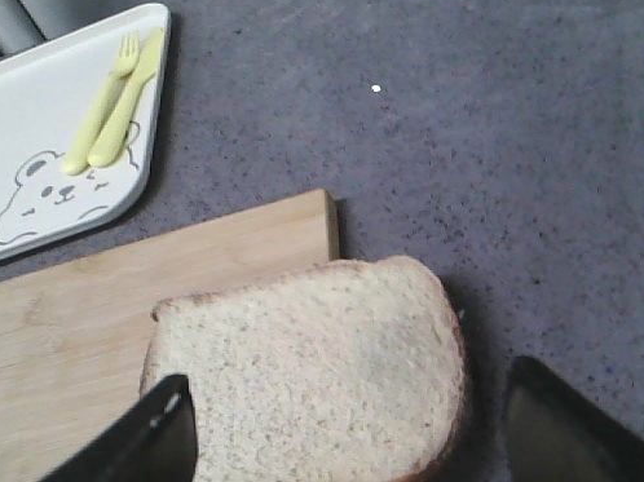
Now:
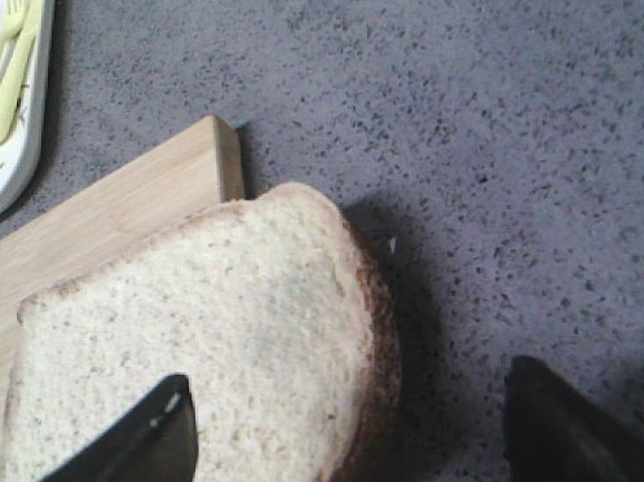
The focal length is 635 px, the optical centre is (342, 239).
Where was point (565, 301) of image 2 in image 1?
[591, 378]
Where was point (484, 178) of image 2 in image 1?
[537, 281]
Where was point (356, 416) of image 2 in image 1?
[448, 427]
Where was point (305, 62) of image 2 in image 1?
[398, 163]
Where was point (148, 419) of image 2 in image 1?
on the gripper
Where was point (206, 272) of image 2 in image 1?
[329, 307]
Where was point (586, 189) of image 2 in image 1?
[612, 303]
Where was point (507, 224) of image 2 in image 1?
[552, 316]
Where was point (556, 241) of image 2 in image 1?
[588, 335]
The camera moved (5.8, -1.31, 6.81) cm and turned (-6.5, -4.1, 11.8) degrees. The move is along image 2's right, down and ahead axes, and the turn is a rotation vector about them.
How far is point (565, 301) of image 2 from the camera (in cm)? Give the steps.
In image 1: (591, 378)
Lens distortion: small
Without the rotation = (591, 378) rotated by (6.5, 4.1, -11.8) degrees = (657, 249)
Disparity in x = 657 - 565 = 92 px
Pixels from centre = 657 - 342 = 315 px
Depth = (focal length × move right - pixels from centre × move ahead) / disparity = (635 × 5.8 - 315 × 6.81) / 92 = (3683 - 2145.15) / 92 = 1537.85 / 92 = 16.7 cm
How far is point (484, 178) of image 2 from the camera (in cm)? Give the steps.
In image 1: (537, 281)
Lens distortion: small
Without the rotation = (537, 281) rotated by (6.5, 4.1, -11.8) degrees = (585, 163)
Disparity in x = 585 - 484 = 101 px
Pixels from centre = 585 - 342 = 243 px
Depth = (focal length × move right - pixels from centre × move ahead) / disparity = (635 × 5.8 - 243 × 6.81) / 101 = (3683 - 1654.83) / 101 = 2028.17 / 101 = 20.1 cm
